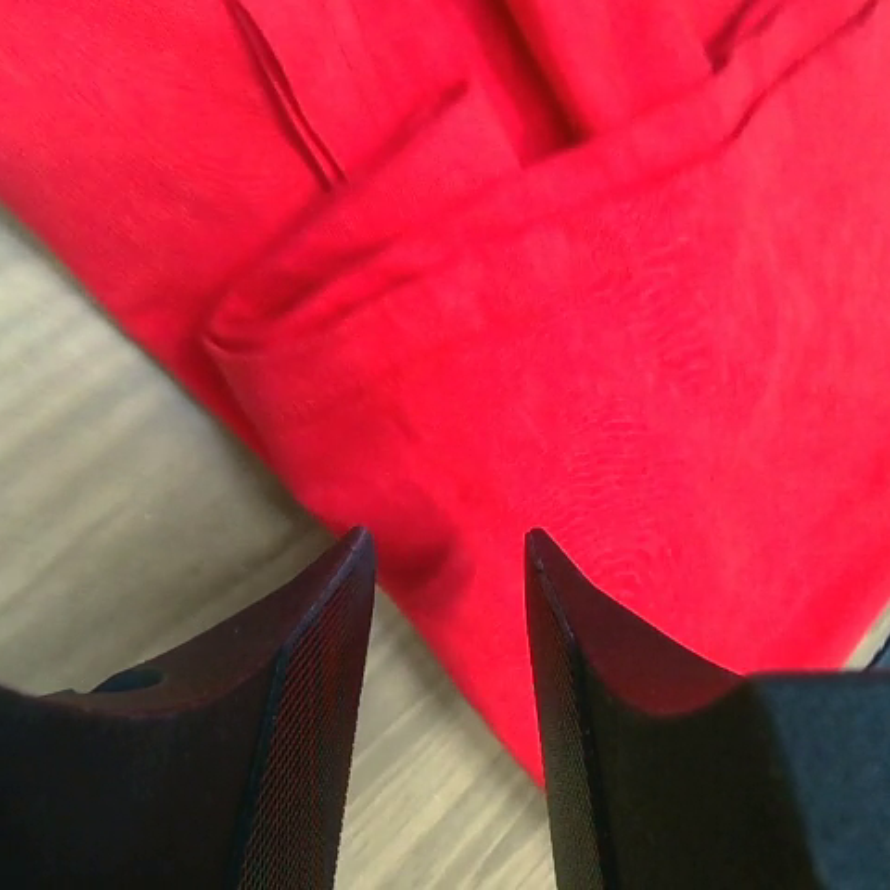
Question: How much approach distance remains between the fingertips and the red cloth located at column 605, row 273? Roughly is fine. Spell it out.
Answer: seven centimetres

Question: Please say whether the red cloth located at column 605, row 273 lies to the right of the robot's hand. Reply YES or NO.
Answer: YES

